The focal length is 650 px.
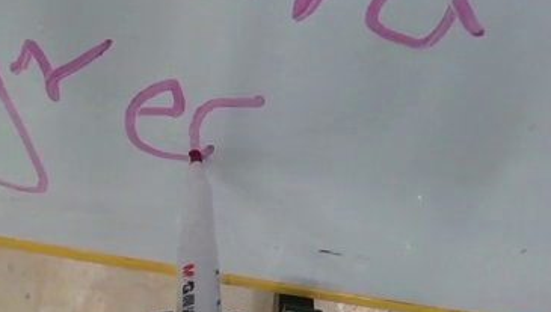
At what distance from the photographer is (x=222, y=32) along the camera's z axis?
152 millimetres

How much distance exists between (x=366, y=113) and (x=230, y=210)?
0.056 metres

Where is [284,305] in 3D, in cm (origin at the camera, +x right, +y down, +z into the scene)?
(0.3, 5.2, 22.4)

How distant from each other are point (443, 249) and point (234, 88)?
0.089 meters

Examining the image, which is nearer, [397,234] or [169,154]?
[169,154]

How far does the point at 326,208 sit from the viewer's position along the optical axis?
7.70 inches

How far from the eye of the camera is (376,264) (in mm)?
216

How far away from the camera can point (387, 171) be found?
182 mm

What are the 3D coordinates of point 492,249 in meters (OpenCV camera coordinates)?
(0.067, 0.029, 0.204)

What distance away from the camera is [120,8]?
0.148 m

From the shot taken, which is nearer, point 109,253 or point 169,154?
point 169,154

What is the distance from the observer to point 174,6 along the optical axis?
0.147 m

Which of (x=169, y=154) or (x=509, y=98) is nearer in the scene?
(x=509, y=98)

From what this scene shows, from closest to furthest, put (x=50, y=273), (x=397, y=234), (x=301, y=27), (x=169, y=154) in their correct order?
(x=301, y=27) < (x=169, y=154) < (x=397, y=234) < (x=50, y=273)

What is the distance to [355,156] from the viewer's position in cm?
17.9

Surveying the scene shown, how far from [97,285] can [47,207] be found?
5.2 cm

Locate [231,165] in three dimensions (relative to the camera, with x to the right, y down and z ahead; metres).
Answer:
(-0.013, 0.003, 0.185)

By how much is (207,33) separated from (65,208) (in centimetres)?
8.6

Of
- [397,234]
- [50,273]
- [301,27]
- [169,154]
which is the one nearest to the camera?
[301,27]

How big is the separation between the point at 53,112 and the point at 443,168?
0.106 metres

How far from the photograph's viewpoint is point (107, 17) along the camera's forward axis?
0.150 meters

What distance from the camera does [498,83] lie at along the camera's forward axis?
0.516 ft

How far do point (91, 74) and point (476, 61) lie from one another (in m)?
0.091
